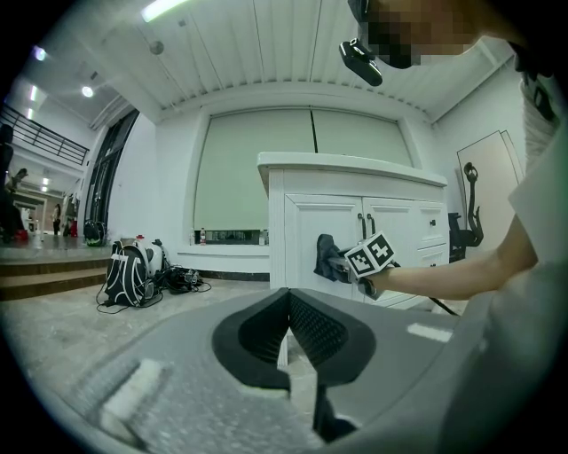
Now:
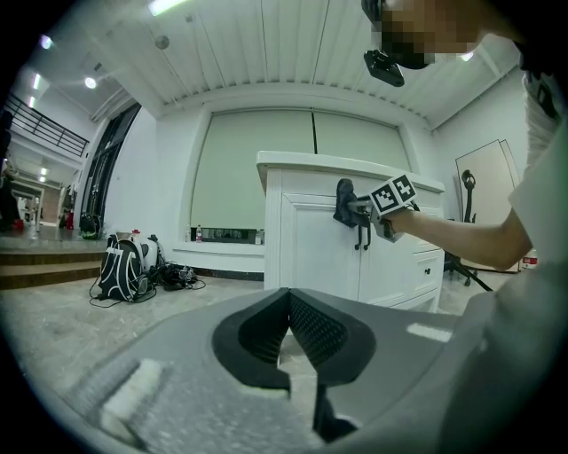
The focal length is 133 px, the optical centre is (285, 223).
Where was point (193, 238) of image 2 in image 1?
[197, 241]
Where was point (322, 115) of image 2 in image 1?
[321, 113]
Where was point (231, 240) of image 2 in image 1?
[235, 242]
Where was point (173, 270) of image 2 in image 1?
[178, 273]
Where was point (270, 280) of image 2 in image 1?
[275, 280]
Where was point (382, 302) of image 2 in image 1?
[388, 299]
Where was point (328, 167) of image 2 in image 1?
[330, 165]
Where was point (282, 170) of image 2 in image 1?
[284, 171]
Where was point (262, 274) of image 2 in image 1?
[267, 274]
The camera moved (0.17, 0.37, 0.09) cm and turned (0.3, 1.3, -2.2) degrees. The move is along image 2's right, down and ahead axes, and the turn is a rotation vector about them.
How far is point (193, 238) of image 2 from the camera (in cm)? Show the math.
In image 1: (197, 241)
Lens distortion: too large to triangulate
Depth ≈ 152.3 cm
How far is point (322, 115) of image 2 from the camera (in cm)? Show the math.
In image 1: (321, 113)
Lens distortion: too large to triangulate
Depth ≈ 173.9 cm
